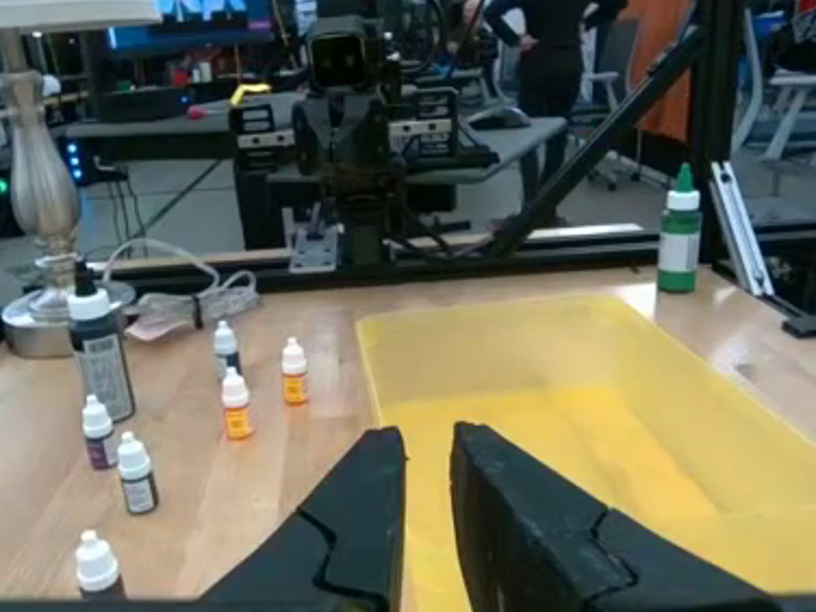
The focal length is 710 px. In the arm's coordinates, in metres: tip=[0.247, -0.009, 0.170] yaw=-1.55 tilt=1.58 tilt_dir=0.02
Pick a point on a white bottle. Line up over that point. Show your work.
White bottle: pixel (98, 569)
Spot straight below the gripper: below the image
Error right in the image: about -0.139 m
Error up in the image: about 0.170 m
Image right, in the arm's axes = (cos(yaw), sin(yaw)) = (cos(-1.55), sin(-1.55)) = (0.021, -1.000)
Image up, in the arm's axes = (-sin(yaw), cos(yaw)) = (1.000, 0.021)
Move = error right * image right + error up * image up = -0.139 * (0.021, -1.000) + 0.170 * (1.000, 0.021) = (0.167, 0.143) m
Target = tip + move = (0.247, -0.009) + (0.167, 0.143) = (0.414, 0.134) m
Length of the move = sqrt(0.167^2 + 0.143^2) = 0.220 m
Lined up already (within 0.02 m)? 0.220 >= 0.02, so no
